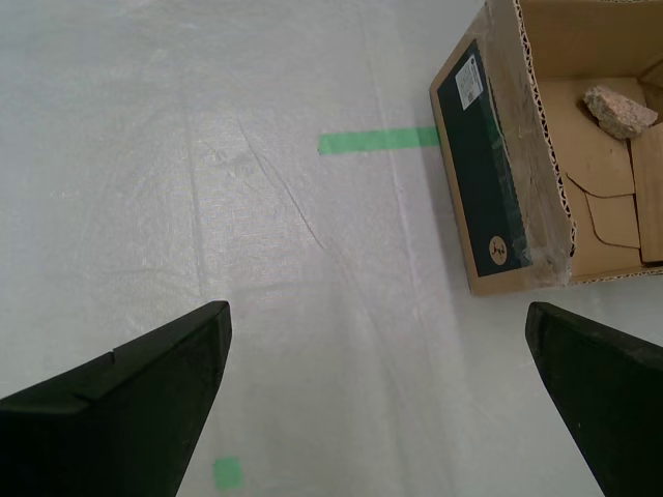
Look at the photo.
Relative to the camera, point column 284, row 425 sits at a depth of 30.7 cm.
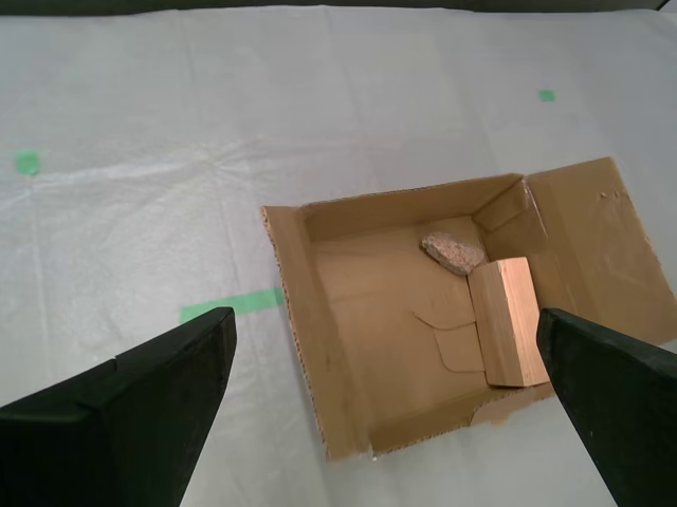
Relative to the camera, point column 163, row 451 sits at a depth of 7.4 cm.
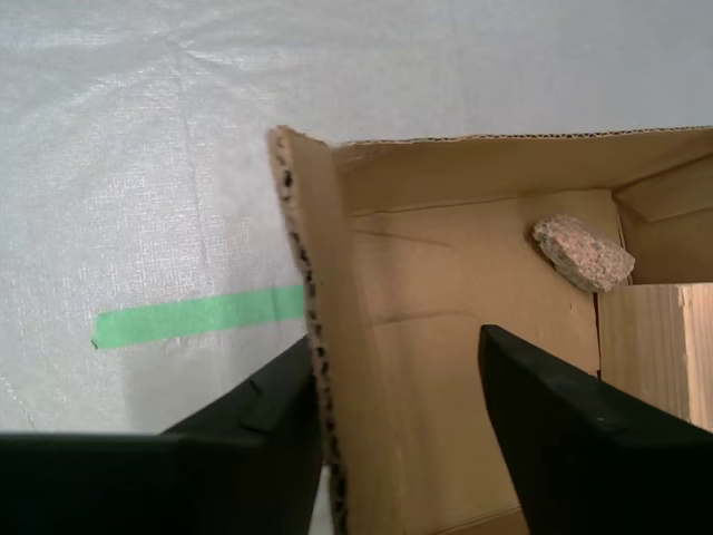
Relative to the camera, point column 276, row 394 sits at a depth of 7.3 cm.
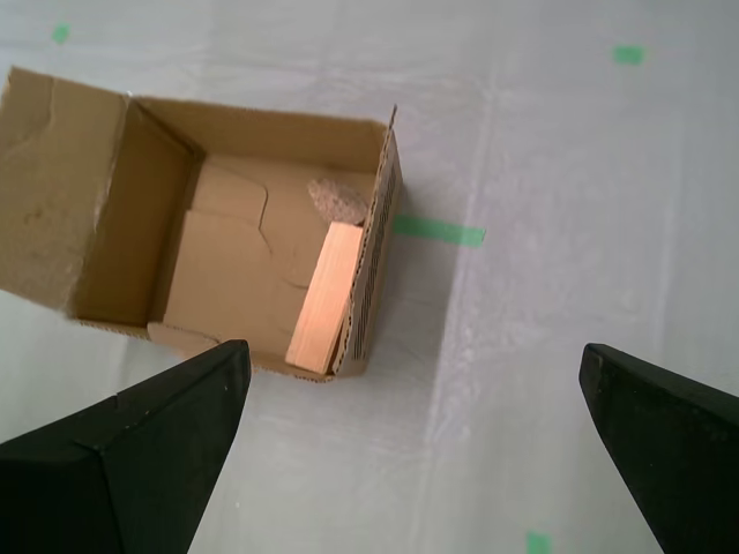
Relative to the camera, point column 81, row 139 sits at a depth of 36.6 cm.
